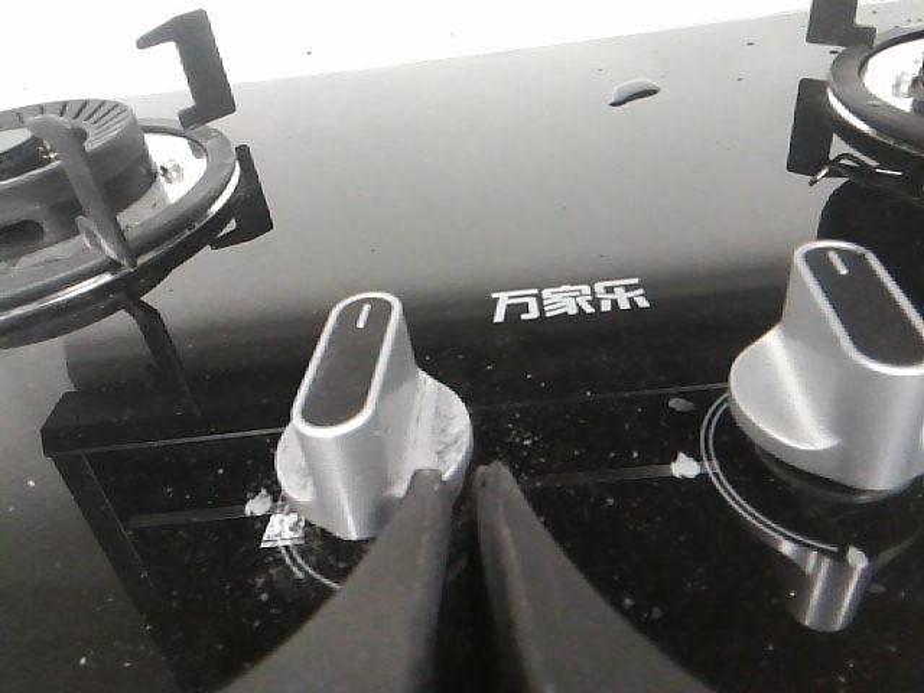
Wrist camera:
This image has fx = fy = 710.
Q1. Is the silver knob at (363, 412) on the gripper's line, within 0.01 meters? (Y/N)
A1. N

